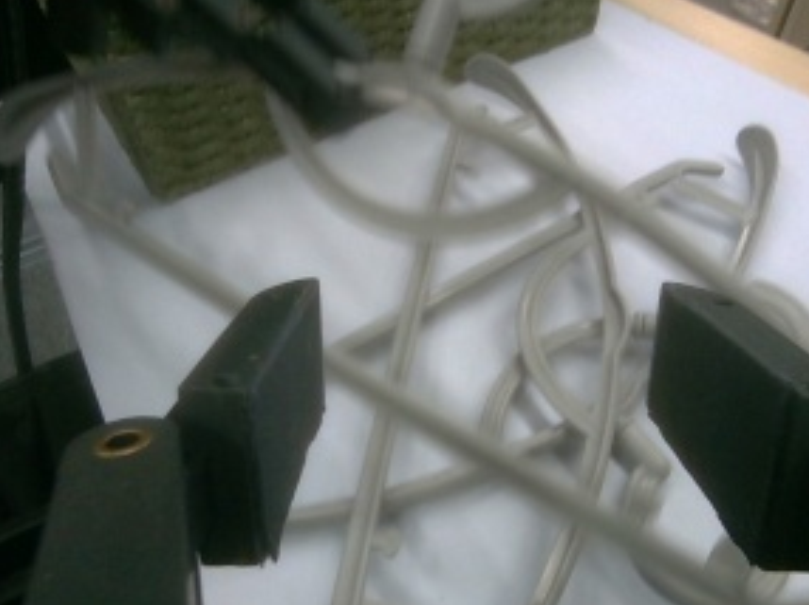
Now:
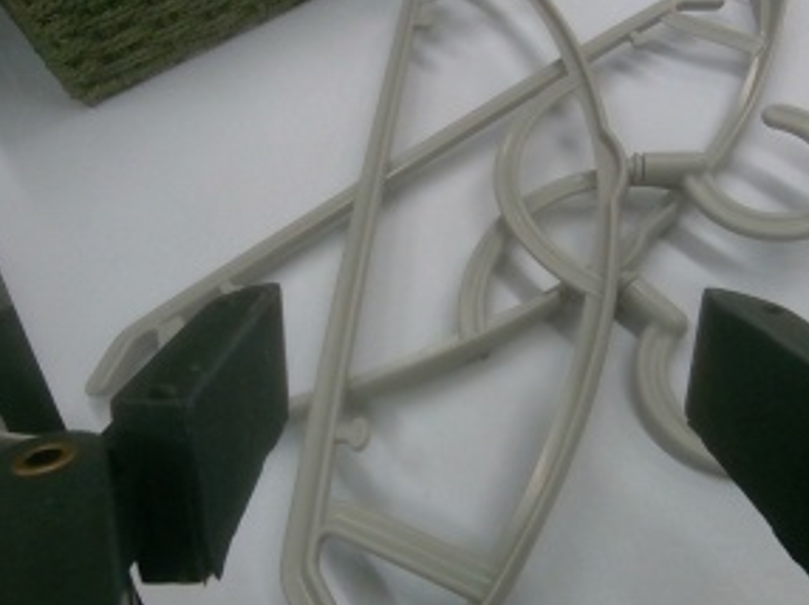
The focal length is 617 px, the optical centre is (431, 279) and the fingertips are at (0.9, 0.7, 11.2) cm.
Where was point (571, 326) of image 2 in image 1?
[574, 461]
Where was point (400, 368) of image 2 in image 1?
[428, 482]
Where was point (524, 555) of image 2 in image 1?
out of view
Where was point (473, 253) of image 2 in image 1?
[495, 382]
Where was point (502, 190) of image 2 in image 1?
[522, 328]
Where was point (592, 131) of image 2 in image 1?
[602, 283]
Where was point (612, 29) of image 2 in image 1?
[626, 188]
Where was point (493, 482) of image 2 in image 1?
[500, 593]
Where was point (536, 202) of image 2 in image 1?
[550, 342]
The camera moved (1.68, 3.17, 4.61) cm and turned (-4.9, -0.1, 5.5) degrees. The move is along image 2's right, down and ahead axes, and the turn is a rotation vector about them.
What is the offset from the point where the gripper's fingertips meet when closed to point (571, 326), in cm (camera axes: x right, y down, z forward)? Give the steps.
Match in image 1: (574, 461)
Lens distortion: small
With the camera's turn undone = (574, 461) rotated by (4.9, 0.1, -5.5) degrees = (586, 391)
Disparity in y = 391 - 326 = 65 px
Pixels from centre = 391 - 279 = 112 px
Depth = (focal length * move down - pixels from centre * move ahead) / disparity = (617 * 3.17 - 112 * 4.61) / 65 = (1955.89 - 516.32) / 65 = 1439.57 / 65 = 22.1 cm
Right of the camera = (x - centre x) * depth / focal length = (571 - 431) * 22.1 / 617 = 5.0 cm
Down from the camera = (y - centre y) * depth / focal length = (326 - 279) * 22.1 / 617 = 1.7 cm
Offset = (right, down, depth) - fingertips = (5.0, 1.7, 22.1) - (0.9, 0.7, 11.2) = (4.1, 1.0, 10.9) cm
Between the fingers? no
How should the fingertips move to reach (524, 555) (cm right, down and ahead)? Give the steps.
Match in image 1: out of view, so can't triangulate
Estimated depth: about 18.2 cm
Right of the camera = (x - centre x) * depth / focal length = (524 - 431) * 18.2 / 617 = 2.7 cm
Down from the camera = (y - centre y) * depth / focal length = (555 - 279) * 18.2 / 617 = 8.1 cm
Offset = (right, down, depth) - fingertips = (2.7, 8.1, 18.2) - (0.9, 0.7, 11.2) = (1.8, 7.4, 7.0) cm
Between the fingers? no
